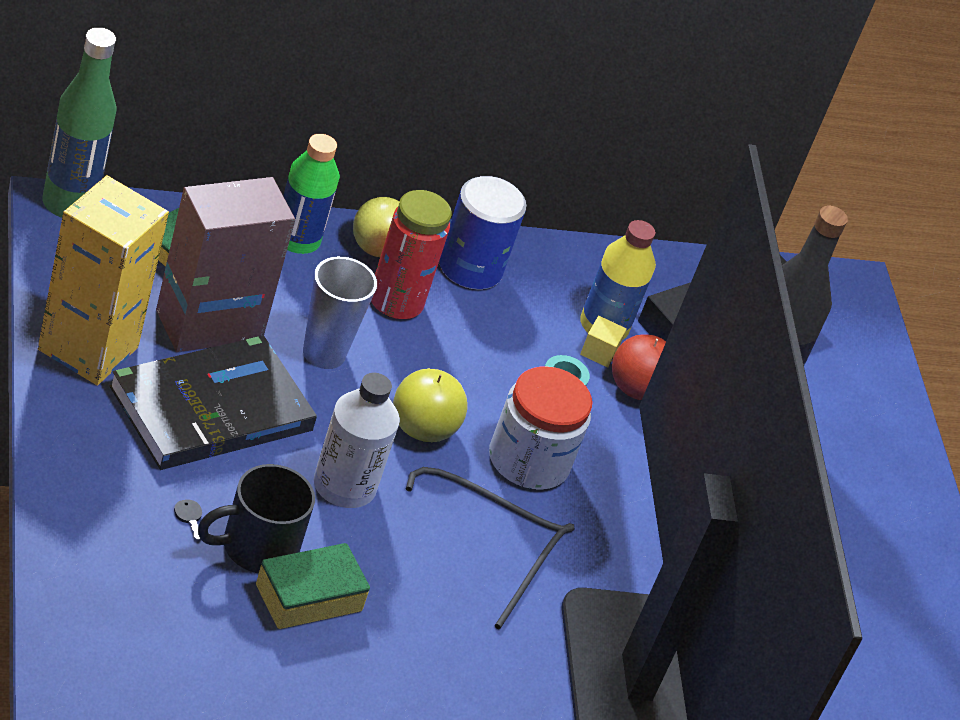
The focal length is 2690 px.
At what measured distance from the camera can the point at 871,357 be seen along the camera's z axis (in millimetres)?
3074

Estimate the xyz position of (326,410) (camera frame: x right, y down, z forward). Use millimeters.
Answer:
(-160, 53, 2803)

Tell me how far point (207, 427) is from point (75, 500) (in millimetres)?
161

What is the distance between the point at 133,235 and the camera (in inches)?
103.50

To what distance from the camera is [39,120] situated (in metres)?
3.298

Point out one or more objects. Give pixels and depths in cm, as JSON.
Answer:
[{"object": "jar", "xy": [411, 254], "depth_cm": 285.2}, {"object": "bottle", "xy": [622, 278], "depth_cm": 291.7}]

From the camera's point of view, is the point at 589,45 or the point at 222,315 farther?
the point at 589,45

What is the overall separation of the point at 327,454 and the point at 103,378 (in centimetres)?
25.4

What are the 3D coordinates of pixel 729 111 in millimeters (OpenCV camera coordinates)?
(318, -316, 3427)

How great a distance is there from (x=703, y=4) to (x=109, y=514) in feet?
3.573

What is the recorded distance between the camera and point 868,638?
276.6 centimetres

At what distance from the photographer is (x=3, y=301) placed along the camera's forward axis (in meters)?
3.513

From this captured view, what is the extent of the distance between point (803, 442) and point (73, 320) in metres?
0.806

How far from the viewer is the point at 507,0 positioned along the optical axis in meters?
3.252

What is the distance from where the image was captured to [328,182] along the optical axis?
289.7cm

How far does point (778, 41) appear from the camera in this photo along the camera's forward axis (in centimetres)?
335.2

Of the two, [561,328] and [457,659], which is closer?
[457,659]

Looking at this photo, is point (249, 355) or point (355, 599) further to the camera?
point (249, 355)
